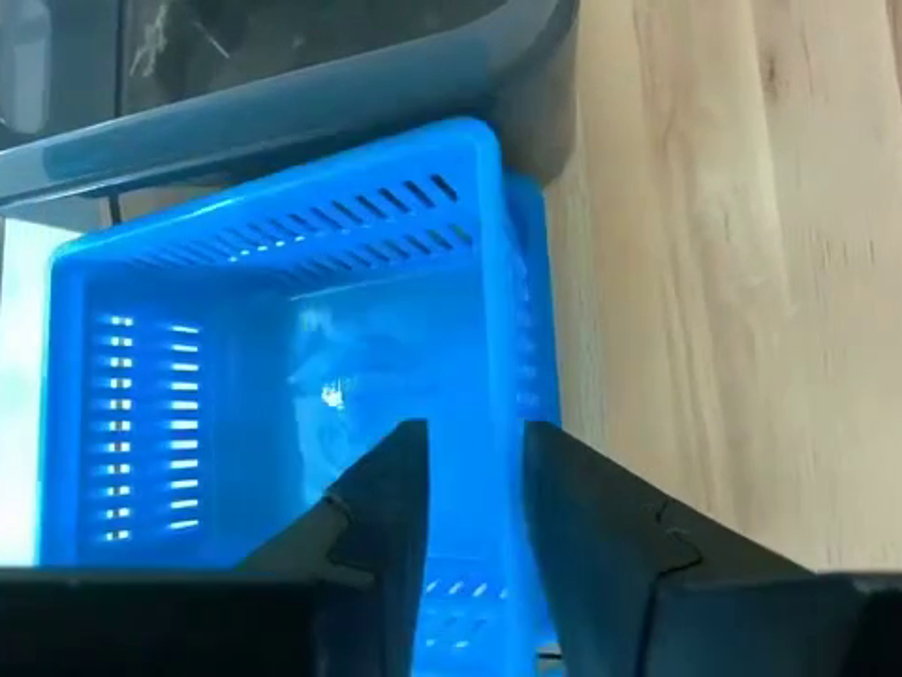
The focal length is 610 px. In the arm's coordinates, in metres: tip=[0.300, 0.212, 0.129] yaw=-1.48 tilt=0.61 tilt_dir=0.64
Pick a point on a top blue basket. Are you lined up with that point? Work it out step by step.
Top blue basket: at (277, 358)
Spot straight below the gripper: (583, 447)
Error right in the image: about -0.110 m
Error up in the image: about 0.034 m
Image right, in the arm's axes = (cos(yaw), sin(yaw)) = (cos(-1.48), sin(-1.48)) = (0.091, -0.996)
Image up, in the arm's axes = (-sin(yaw), cos(yaw)) = (0.996, 0.091)
Move = error right * image right + error up * image up = -0.110 * (0.091, -0.996) + 0.034 * (0.996, 0.091) = (0.024, 0.113) m
New position = tip + move = (0.300, 0.212) + (0.024, 0.113) = (0.324, 0.325) m
Length of the move = sqrt(0.024^2 + 0.113^2) = 0.116 m
Lined up (within 0.02 m)? 0.116 >= 0.02, so no
